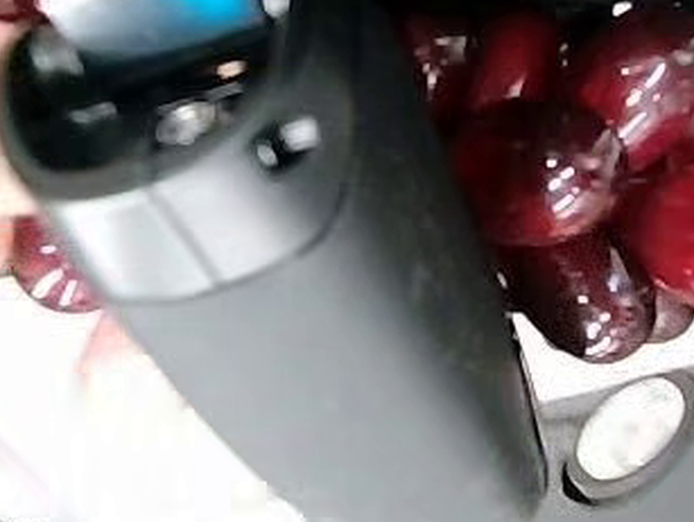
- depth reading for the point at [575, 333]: 96 millimeters.
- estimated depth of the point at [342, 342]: 63 millimeters.
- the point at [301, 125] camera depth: 55 millimeters.
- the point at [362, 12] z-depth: 63 millimeters.
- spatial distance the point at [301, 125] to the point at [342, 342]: 20 millimeters.
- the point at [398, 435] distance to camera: 73 millimeters.
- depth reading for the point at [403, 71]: 69 millimeters.
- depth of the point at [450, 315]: 71 millimeters.
